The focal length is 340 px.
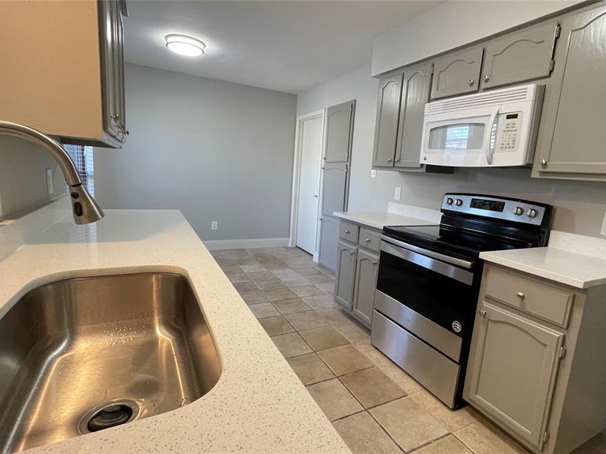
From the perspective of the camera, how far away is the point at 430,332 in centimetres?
195

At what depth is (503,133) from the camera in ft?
5.88

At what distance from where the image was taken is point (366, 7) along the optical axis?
2.42 m

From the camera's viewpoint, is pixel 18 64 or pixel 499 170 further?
pixel 499 170

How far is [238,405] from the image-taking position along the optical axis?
1.66ft

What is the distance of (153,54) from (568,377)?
4513 millimetres

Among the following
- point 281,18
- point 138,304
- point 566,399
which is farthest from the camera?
point 281,18

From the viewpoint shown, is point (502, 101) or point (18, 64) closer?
point (18, 64)

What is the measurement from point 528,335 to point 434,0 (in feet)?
7.15

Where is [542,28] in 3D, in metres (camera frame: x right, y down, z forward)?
(1.24, -1.03, 1.65)

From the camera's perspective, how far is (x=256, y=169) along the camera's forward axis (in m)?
5.16

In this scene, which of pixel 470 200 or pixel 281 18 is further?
pixel 281 18

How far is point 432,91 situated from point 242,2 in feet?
5.05

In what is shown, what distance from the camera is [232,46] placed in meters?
3.43

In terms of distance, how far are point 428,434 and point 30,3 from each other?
2.36 m

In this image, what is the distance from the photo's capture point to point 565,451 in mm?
1468

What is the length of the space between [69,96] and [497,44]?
6.96 ft

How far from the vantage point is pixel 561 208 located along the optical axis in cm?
182

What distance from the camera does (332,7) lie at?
8.11ft

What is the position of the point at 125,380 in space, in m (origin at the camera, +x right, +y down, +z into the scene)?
(-0.44, 0.39, 0.89)

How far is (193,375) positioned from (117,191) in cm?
422

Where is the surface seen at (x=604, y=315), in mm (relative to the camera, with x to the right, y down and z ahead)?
(1332, 391, 1395)

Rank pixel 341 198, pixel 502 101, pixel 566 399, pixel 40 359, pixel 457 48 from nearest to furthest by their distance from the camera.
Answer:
pixel 40 359, pixel 566 399, pixel 502 101, pixel 457 48, pixel 341 198
